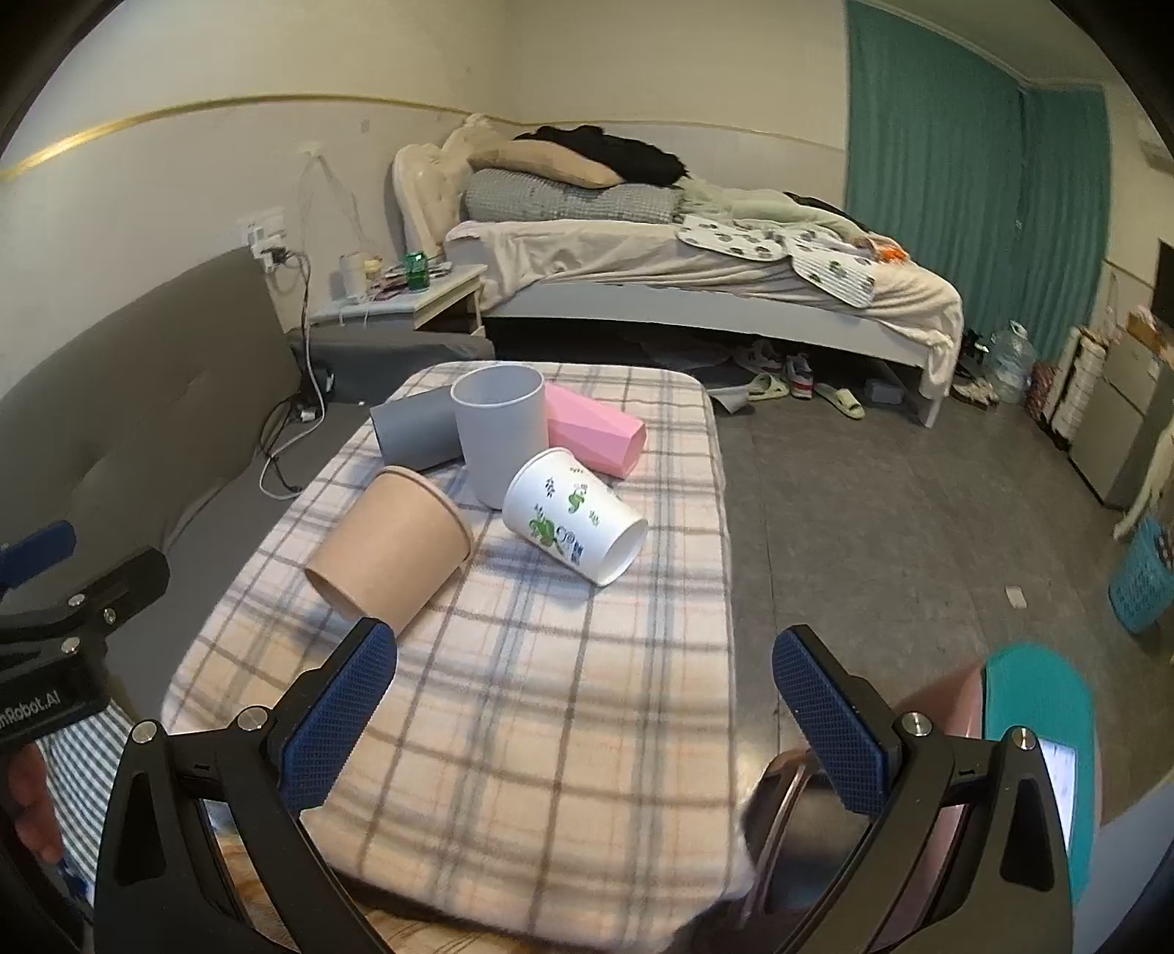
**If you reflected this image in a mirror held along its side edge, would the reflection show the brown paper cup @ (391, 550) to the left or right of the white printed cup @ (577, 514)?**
right

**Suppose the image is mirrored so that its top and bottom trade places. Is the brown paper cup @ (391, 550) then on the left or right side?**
left

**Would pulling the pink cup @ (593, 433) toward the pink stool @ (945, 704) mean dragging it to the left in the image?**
no

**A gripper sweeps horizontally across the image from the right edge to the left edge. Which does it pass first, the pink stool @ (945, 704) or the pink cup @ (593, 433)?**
the pink stool

